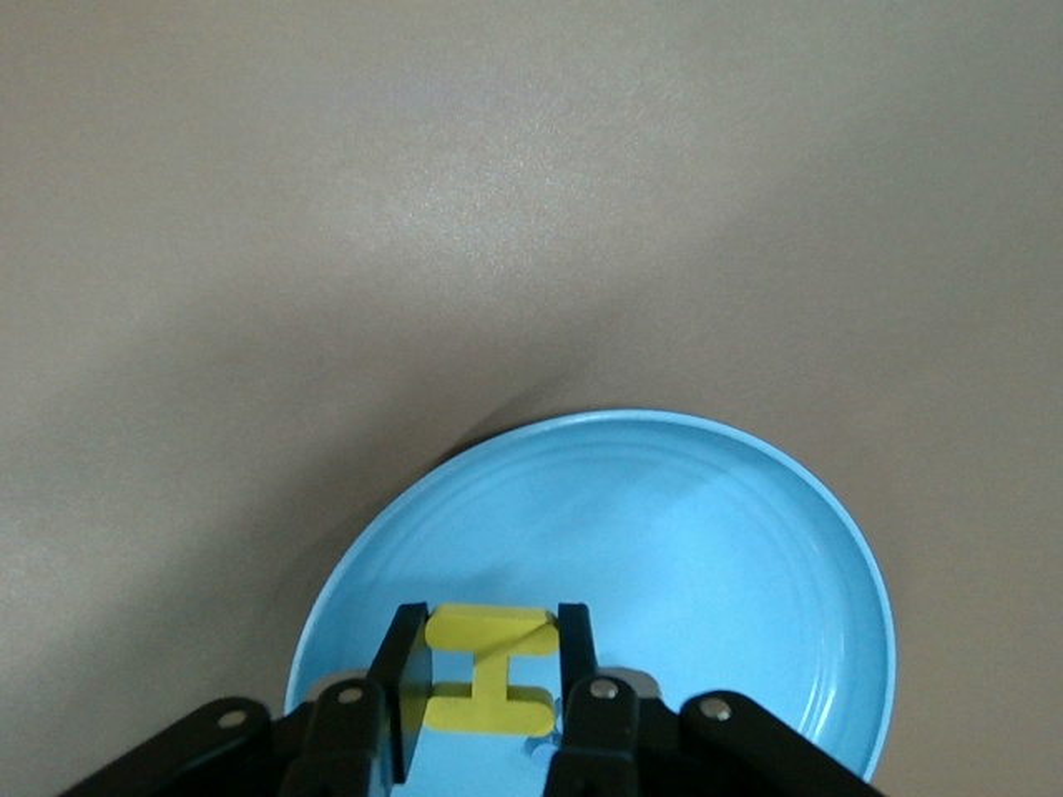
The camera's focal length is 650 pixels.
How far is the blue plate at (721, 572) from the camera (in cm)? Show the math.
Actual size ≈ 17.2 cm
Edge pixels: (353, 546), (889, 609)
Apparent size = √((889 − 353)² + (609 − 546)²) = 540 px
Distance from the camera = focal length × actual size / apparent size = 650 × 17.2 / 540 = 20.7 cm
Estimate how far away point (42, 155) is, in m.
0.178
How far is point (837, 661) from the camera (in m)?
0.225
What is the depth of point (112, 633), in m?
0.201
